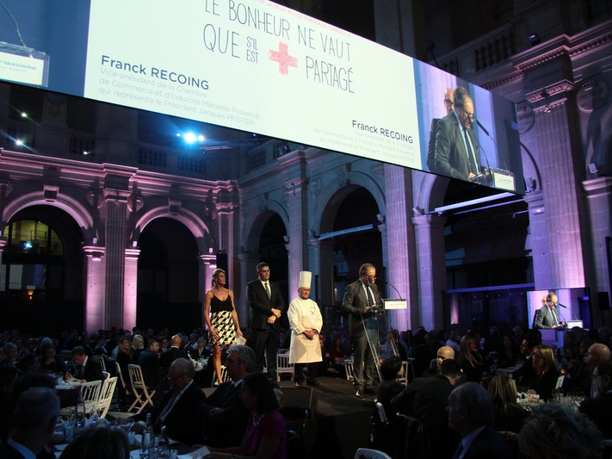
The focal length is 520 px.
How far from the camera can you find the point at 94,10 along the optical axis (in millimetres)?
4482

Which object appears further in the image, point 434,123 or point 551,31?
point 551,31

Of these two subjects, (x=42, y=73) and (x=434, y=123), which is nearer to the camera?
(x=42, y=73)

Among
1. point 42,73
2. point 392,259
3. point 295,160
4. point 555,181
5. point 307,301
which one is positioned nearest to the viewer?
point 42,73

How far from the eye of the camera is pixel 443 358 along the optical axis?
4902 mm

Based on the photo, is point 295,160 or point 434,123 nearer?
point 434,123

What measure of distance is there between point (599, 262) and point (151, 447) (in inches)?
345

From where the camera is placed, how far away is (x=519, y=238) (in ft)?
50.2

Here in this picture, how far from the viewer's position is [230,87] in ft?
17.0

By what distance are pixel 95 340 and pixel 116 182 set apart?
6358 mm

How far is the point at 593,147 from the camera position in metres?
9.63

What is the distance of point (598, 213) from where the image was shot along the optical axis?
9.40 metres

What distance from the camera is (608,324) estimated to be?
8899 millimetres

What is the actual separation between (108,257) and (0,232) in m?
3.12

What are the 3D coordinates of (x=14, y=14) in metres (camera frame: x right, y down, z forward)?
(-2.39, -1.76, 4.23)

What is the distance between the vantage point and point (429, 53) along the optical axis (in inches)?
631

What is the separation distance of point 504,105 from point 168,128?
13164 mm

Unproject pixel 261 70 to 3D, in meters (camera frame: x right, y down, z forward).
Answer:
(-0.47, -1.65, 5.43)

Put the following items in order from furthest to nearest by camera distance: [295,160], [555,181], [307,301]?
[295,160], [555,181], [307,301]

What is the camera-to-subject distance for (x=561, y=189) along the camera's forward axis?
9638 millimetres

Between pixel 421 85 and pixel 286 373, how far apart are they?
18.5 feet

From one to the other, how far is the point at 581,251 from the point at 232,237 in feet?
39.6

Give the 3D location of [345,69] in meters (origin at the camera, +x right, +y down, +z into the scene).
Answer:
(0.46, -1.89, 6.19)
